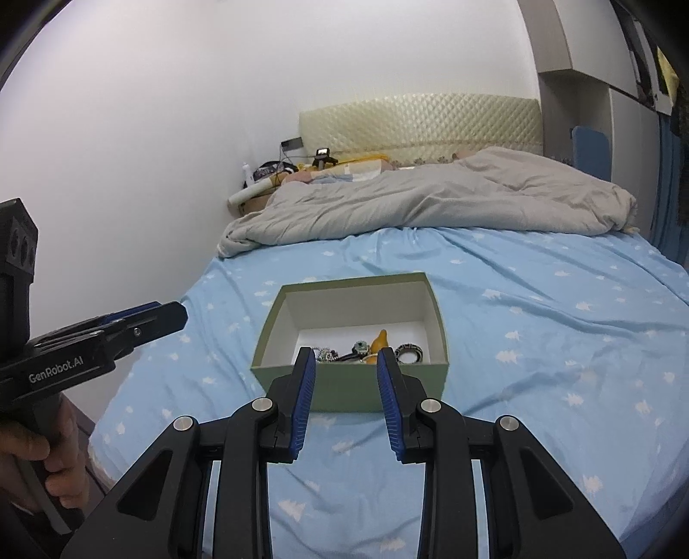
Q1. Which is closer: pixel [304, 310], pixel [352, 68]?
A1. pixel [304, 310]

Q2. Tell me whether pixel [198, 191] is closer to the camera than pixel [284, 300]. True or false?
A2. False.

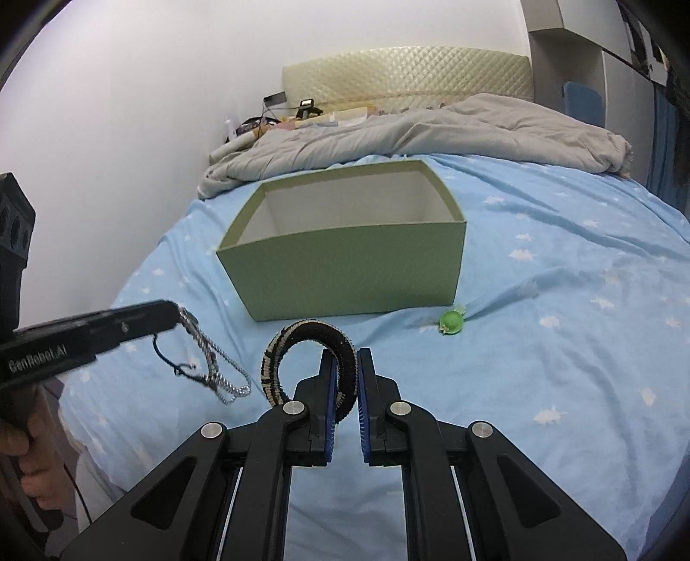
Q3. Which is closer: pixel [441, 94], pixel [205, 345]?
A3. pixel [205, 345]

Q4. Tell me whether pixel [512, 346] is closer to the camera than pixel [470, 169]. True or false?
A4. True.

